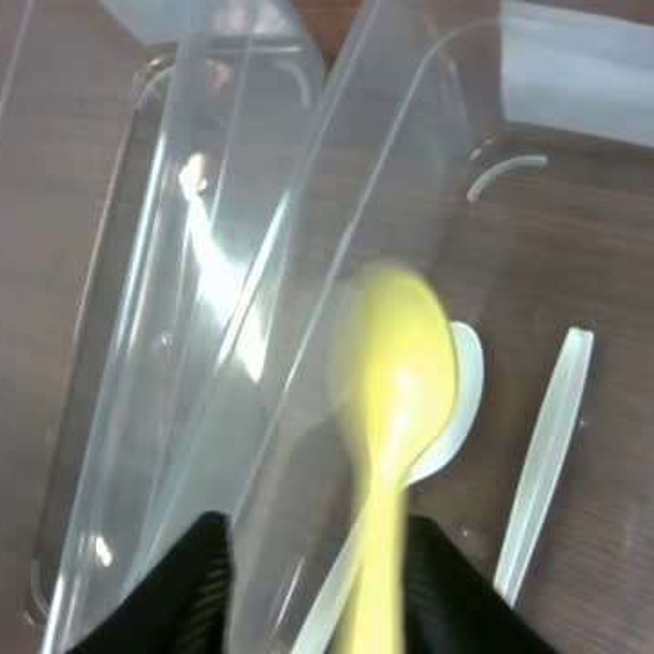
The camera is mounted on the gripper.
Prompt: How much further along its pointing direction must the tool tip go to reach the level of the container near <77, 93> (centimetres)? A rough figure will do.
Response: 29 cm

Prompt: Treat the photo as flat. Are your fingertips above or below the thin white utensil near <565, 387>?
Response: below

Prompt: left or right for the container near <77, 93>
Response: left

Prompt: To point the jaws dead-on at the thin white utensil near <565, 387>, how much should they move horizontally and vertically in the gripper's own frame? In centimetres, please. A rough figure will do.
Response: right by 8 cm, down by 3 cm

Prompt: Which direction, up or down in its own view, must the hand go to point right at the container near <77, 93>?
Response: up

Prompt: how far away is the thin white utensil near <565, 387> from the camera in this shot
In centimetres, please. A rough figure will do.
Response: 20 cm

